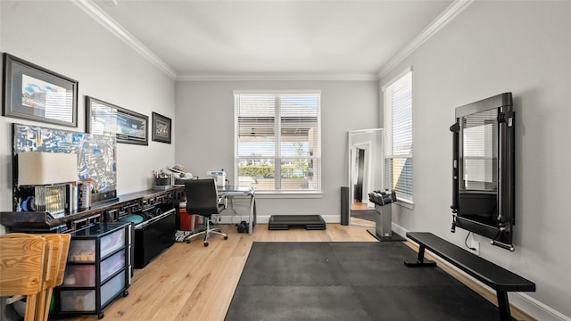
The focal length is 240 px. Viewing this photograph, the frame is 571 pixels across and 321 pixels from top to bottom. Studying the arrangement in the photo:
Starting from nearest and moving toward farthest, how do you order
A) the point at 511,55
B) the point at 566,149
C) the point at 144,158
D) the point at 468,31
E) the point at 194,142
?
the point at 566,149 < the point at 511,55 < the point at 468,31 < the point at 144,158 < the point at 194,142

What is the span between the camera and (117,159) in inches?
125

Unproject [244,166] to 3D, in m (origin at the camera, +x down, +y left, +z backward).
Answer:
(0.12, 0.86, -5.02)

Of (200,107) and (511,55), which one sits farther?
(200,107)

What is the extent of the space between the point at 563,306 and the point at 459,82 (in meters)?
2.18

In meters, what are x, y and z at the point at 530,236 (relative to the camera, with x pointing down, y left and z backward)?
(0.62, -1.99, -1.97)

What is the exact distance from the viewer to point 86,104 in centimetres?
270

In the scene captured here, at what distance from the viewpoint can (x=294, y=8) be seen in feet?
9.12

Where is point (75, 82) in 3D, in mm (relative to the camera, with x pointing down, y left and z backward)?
(-814, 2191, -2525)

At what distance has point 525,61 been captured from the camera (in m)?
2.01

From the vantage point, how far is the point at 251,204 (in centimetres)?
427

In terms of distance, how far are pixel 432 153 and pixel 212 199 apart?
3.18 metres

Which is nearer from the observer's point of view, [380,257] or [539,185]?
[539,185]

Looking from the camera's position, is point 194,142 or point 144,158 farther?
point 194,142

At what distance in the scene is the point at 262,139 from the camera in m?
5.04

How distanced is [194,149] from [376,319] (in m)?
4.24

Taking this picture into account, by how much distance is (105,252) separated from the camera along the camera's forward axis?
6.95ft

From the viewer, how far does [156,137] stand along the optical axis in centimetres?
419

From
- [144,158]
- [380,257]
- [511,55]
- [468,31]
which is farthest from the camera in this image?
[144,158]

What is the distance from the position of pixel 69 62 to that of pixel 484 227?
4404 millimetres

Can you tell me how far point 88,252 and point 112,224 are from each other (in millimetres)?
389

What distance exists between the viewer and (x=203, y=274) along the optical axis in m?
2.78

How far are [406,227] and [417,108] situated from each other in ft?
6.12
